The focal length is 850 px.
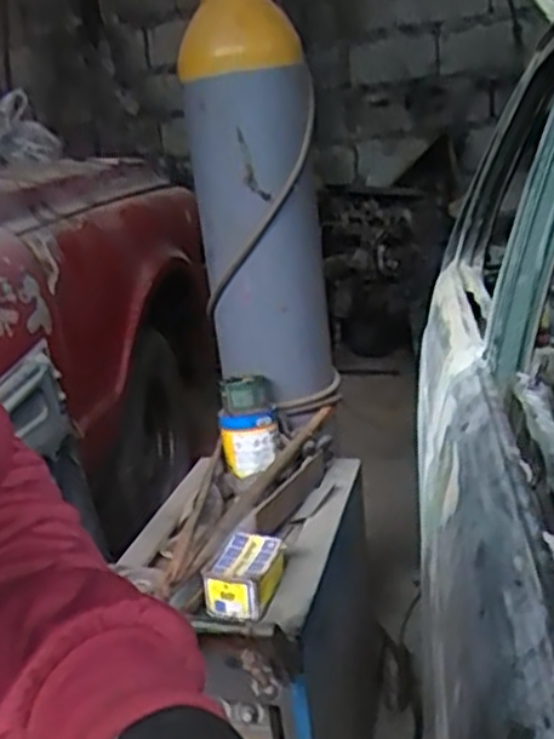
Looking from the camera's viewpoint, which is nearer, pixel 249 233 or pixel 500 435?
pixel 500 435

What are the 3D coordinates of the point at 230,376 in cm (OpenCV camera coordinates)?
(-8.6, 1.3, 156.8)

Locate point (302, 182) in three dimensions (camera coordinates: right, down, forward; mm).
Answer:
(42, -324, 1526)

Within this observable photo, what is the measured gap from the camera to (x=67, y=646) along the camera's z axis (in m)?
0.28

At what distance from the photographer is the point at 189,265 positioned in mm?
2610

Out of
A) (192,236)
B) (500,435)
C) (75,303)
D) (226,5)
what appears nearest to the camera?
(500,435)

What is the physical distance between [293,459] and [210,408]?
1.50 m

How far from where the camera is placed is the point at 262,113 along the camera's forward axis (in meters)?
1.40

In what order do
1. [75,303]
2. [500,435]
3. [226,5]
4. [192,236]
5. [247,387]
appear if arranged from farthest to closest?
[192,236] → [75,303] → [247,387] → [226,5] → [500,435]

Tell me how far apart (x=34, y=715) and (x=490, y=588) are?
12.69 inches

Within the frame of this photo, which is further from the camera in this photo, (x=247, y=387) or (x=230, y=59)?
(x=247, y=387)

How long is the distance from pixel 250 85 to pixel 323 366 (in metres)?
0.49

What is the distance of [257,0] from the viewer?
1350mm

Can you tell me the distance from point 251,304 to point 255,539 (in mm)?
463

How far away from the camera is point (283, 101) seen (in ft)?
4.64

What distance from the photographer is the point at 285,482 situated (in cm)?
143.0

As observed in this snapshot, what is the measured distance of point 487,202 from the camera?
65.93 inches

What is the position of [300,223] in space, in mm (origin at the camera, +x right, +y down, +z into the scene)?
(39, -254, 1529)

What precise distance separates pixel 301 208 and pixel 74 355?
68.5 centimetres

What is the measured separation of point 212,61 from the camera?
137.2 centimetres

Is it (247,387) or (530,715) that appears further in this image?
(247,387)

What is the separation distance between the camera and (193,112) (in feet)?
4.76

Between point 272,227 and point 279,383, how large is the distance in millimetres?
270
